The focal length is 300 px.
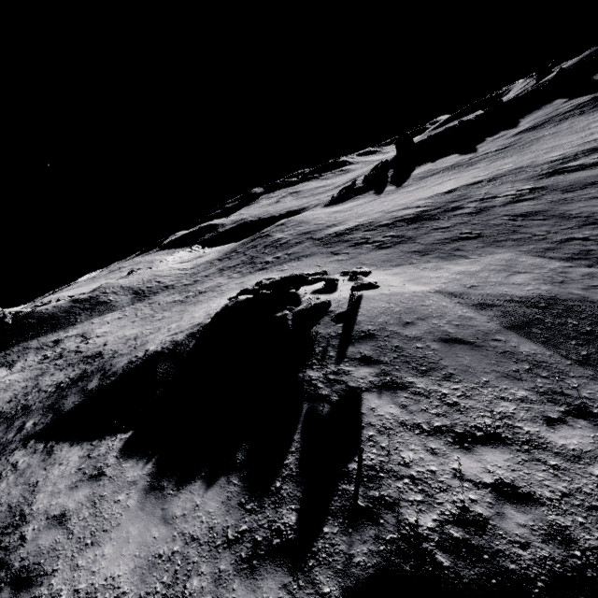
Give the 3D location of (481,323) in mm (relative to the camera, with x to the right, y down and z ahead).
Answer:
(5274, 715, 8633)

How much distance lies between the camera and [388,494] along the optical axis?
16.2ft

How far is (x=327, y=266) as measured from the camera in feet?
55.0

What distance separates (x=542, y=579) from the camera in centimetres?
376

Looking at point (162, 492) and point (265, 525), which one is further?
point (162, 492)

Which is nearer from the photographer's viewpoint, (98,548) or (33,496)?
(98,548)

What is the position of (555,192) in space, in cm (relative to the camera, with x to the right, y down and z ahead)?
(1257, -520, 1465)

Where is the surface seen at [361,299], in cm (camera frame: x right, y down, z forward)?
(231, 2, 1113)

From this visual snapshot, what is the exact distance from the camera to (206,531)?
542 cm

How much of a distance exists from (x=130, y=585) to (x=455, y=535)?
17.6 ft

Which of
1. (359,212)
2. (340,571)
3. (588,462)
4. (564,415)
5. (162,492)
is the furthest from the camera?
(359,212)

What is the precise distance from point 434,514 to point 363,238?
16.2 metres

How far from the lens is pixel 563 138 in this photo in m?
24.0

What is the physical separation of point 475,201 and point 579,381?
561 inches

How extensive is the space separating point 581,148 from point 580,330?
19.4 m

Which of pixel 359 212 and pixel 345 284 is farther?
pixel 359 212

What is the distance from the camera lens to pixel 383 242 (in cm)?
1712

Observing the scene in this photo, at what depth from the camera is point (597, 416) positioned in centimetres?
573

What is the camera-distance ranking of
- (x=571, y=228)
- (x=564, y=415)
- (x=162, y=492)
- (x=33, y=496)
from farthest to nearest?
(x=571, y=228) → (x=33, y=496) → (x=162, y=492) → (x=564, y=415)

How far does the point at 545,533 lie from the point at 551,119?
44.1m

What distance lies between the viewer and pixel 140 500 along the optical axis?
21.6ft

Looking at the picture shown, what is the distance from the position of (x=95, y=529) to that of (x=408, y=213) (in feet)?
69.8

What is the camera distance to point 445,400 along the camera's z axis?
21.8 feet
